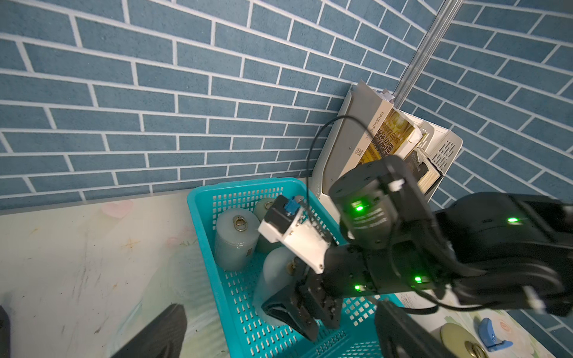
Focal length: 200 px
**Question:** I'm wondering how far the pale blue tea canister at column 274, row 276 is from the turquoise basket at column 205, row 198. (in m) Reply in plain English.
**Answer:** That's roughly 0.193 m.

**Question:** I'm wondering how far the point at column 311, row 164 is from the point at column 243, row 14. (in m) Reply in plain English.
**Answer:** That's roughly 0.447 m.

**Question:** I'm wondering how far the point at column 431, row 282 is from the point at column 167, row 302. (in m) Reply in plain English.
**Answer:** That's roughly 0.359 m.

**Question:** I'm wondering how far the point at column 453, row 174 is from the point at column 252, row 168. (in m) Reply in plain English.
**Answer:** That's roughly 0.621 m.

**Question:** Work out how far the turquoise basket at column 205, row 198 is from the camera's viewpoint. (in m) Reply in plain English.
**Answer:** The depth is 0.376 m.

